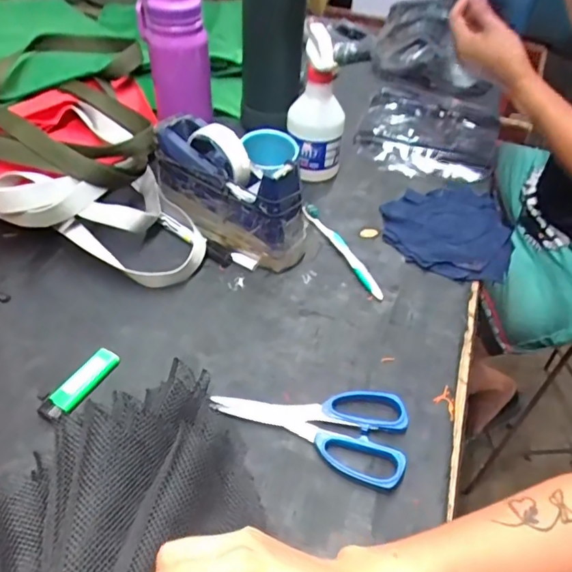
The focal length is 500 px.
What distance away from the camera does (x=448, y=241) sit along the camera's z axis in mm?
630

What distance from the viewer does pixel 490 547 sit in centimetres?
31.8

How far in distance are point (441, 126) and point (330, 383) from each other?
560mm

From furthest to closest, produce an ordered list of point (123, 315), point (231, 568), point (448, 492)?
point (123, 315), point (448, 492), point (231, 568)

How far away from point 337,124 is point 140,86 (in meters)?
0.30

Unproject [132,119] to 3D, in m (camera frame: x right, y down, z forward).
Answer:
(-0.202, -0.220, 0.663)

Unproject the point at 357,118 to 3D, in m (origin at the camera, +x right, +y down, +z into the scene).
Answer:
(0.119, -0.279, 0.835)

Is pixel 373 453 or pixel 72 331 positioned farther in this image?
pixel 72 331

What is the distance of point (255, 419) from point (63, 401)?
0.17 meters

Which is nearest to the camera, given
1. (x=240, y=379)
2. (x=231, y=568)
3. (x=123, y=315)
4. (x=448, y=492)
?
(x=231, y=568)

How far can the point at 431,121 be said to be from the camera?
86.5cm

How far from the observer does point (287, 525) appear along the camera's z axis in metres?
0.39

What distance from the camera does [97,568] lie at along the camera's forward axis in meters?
0.33

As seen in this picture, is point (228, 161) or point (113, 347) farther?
point (228, 161)

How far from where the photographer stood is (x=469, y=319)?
21.60 inches

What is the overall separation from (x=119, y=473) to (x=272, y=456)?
12.6cm

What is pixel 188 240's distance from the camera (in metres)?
0.61

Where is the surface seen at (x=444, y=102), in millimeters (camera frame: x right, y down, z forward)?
(281, -325, 891)

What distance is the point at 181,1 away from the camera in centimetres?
62.7

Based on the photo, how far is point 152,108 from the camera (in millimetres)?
757

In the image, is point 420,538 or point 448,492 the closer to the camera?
point 420,538

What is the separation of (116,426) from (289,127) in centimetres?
46.7

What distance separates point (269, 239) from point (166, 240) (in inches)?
5.59
